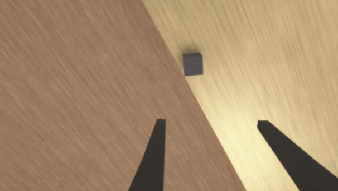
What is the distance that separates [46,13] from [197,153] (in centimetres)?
95.0

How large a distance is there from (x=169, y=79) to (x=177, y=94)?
3.17 inches

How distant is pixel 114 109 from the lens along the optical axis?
1.00 meters

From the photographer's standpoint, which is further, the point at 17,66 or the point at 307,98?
the point at 17,66

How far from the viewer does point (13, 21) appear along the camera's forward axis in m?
0.86

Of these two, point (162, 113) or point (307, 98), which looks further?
point (162, 113)

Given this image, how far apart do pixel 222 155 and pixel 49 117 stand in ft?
2.96

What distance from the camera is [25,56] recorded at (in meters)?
0.91

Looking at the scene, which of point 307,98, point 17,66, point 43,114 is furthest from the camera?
point 43,114

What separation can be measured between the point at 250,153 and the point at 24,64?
39.42 inches

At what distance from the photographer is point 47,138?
3.509ft

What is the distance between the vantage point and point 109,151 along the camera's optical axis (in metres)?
1.10

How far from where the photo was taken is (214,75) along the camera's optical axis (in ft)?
0.94

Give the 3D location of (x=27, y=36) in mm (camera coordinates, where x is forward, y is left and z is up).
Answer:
(878, 594, 247)

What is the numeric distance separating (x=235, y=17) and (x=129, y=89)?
0.76 m

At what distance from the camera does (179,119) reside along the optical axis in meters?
1.02

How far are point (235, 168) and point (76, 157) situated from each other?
3.291 ft

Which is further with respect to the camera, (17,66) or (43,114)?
(43,114)

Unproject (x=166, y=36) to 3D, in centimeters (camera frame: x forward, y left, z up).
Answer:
(26.6, 0.4, 7.6)

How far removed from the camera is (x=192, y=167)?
1135 millimetres

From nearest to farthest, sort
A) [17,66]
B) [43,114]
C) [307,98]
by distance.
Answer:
[307,98], [17,66], [43,114]

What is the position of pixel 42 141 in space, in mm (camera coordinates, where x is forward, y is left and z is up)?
(1079, 655, -241)

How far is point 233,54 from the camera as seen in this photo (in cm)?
27.4
